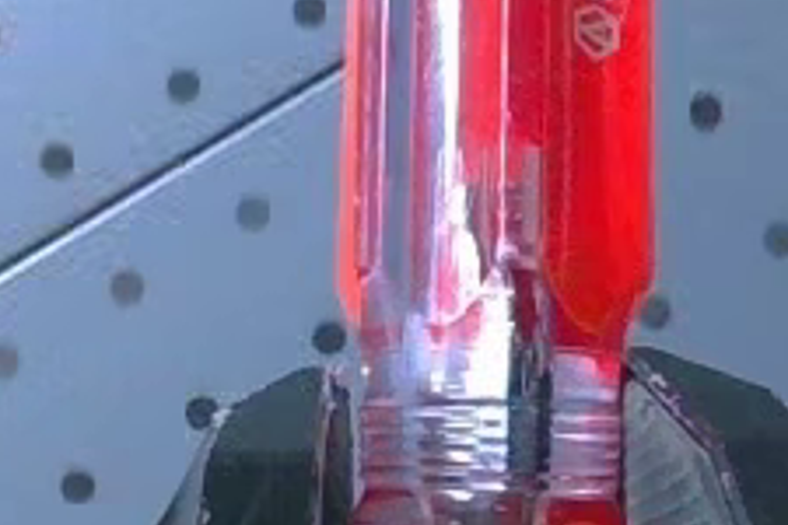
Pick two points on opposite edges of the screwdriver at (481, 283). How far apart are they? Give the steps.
Actual size ≈ 2.4 cm
Edge pixels: (341, 283), (649, 283)
Apparent size = 649 - 341 = 308 px
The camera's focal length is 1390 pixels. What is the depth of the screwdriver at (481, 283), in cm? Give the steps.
Distance = focal length * actual size / apparent size = 1390 * 2.4 / 308 = 10.8 cm
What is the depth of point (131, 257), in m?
0.248
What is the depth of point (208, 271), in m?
0.247
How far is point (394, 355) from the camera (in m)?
0.104
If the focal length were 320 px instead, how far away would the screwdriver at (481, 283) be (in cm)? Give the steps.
Distance = focal length * actual size / apparent size = 320 * 2.4 / 308 = 2.5 cm
